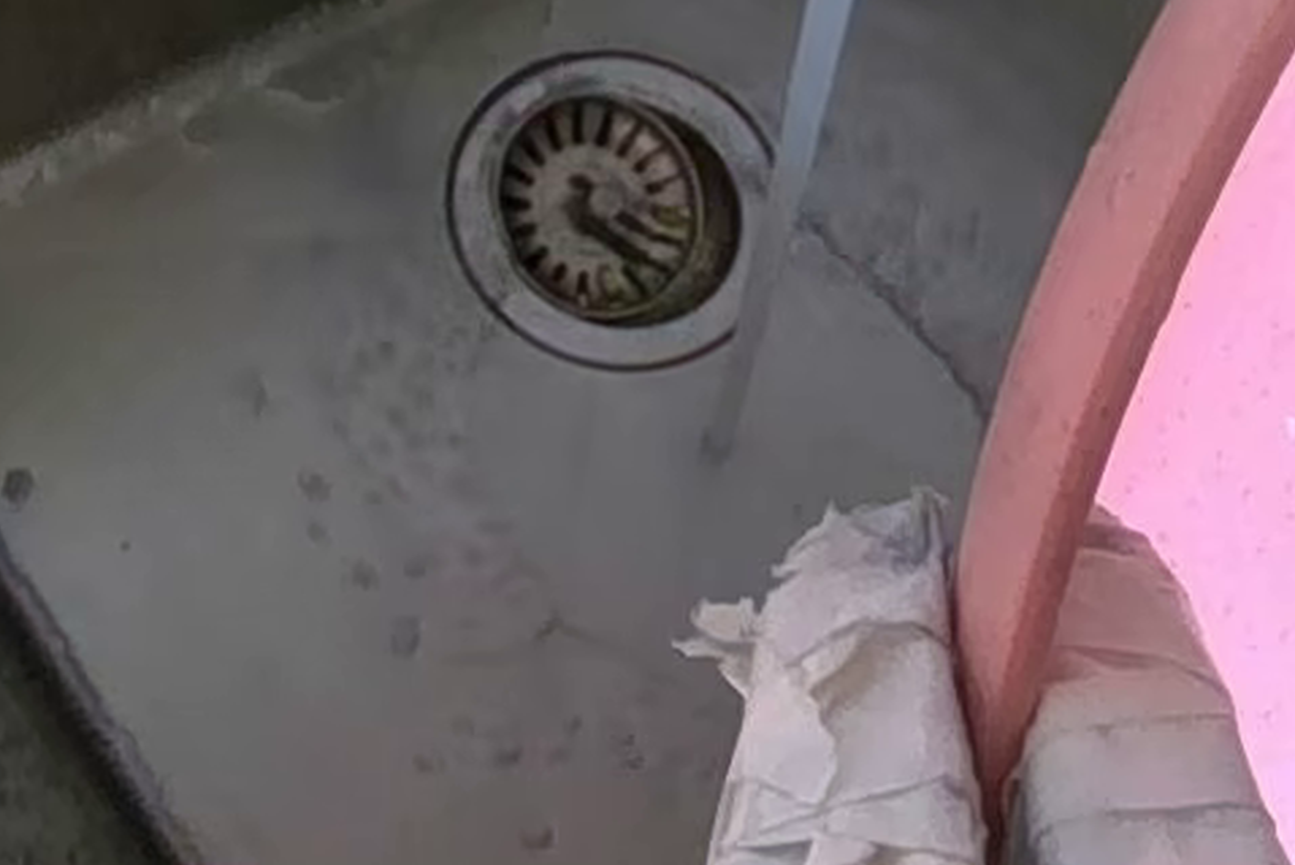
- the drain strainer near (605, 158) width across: 10.0 cm
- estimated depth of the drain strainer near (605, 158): 59.5 cm
